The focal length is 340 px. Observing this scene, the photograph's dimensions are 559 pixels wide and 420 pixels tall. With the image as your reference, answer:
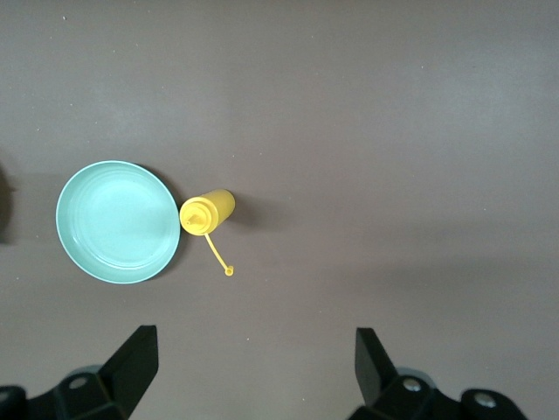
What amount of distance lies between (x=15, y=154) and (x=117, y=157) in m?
0.169

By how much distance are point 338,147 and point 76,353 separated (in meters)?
0.580

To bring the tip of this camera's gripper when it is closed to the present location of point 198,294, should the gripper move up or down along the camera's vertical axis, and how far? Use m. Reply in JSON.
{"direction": "down", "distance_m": 0.081}

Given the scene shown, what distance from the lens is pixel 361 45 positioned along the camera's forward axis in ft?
1.649

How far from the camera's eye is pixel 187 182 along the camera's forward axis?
0.542 metres

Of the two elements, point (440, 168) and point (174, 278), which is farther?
point (174, 278)

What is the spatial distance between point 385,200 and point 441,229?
10.4cm

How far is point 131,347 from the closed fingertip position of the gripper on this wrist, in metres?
0.059

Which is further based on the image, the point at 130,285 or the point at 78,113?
the point at 130,285

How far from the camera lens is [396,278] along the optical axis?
1.833 ft

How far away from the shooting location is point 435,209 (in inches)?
21.20

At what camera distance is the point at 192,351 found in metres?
0.592

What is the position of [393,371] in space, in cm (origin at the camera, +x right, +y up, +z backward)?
(3.8, -5.4, -11.4)

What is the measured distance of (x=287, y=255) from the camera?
0.557 metres

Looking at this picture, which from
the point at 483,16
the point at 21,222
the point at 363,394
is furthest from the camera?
the point at 21,222

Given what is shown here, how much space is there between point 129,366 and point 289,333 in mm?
489

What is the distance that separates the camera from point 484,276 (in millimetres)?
554

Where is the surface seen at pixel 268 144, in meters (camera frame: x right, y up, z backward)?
(-0.020, 0.104, -0.529)

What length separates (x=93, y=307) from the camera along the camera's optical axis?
1.912ft

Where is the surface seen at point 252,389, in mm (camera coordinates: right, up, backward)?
(-52, -319, -602)

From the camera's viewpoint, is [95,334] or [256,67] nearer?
[256,67]

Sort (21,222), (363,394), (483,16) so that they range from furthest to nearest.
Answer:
(21,222), (483,16), (363,394)

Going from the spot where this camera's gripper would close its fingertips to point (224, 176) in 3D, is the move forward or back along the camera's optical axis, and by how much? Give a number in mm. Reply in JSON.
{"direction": "forward", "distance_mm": 375}

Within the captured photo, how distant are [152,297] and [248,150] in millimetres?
298

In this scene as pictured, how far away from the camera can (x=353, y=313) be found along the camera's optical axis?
571 millimetres

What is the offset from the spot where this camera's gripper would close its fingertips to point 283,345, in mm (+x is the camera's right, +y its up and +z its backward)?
(14, -172, -421)

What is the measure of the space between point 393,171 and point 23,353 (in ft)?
2.351
